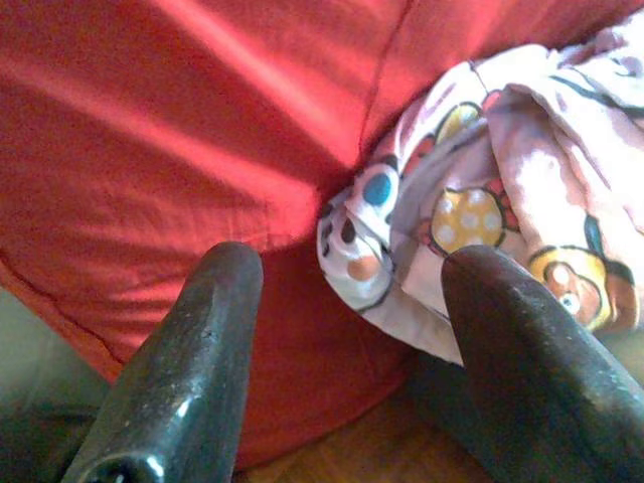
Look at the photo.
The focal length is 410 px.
| pixel (x=62, y=239) camera range | 9.1 in |
| pixel (x=88, y=198) distance to camera | 8.3 in |
| Distance (pixel (x=549, y=124), pixel (x=493, y=353)) | 12.4 in |
| pixel (x=549, y=124) depth | 12.8 in |
| depth margin pixel (x=508, y=163) over pixel (x=493, y=353) | 9.8 in |
| pixel (x=516, y=346) to pixel (x=508, y=163) straight line | 11.7 in |
| far object pixel (x=516, y=346) vs pixel (x=62, y=109) | pixel (x=62, y=109) |
